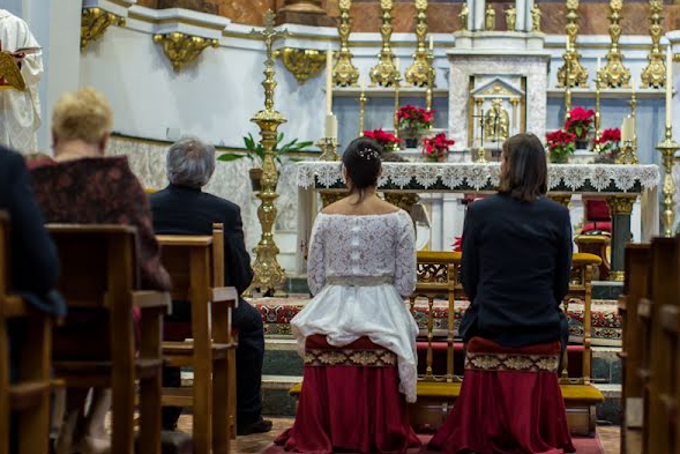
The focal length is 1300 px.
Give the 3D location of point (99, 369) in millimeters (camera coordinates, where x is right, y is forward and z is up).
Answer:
(-746, 4094, -442)

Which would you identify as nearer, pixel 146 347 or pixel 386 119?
pixel 146 347

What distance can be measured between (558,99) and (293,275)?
298 cm

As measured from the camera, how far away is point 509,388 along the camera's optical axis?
19.2ft

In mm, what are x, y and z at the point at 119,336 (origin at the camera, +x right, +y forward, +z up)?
(-670, 3996, -334)

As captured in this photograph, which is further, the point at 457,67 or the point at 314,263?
the point at 457,67

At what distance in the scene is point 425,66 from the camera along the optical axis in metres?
11.6

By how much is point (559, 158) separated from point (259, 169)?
2227 mm

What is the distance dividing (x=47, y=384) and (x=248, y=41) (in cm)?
921

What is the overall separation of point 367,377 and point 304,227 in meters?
3.85

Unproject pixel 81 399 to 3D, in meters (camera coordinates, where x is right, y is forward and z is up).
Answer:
(-0.85, 4.32, -0.56)

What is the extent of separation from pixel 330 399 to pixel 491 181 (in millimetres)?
3605

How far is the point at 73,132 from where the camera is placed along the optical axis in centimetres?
427

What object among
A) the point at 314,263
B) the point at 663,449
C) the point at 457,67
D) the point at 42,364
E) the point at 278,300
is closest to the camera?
the point at 42,364

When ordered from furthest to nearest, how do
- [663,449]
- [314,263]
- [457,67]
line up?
1. [457,67]
2. [314,263]
3. [663,449]

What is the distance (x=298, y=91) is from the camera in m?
12.3

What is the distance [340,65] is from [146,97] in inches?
69.0

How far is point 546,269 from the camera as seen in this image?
228 inches

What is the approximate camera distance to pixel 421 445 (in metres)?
6.09

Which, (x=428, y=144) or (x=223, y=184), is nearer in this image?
(x=428, y=144)

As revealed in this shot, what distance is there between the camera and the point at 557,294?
19.3 ft

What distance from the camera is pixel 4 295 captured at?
315cm

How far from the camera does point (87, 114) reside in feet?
14.0
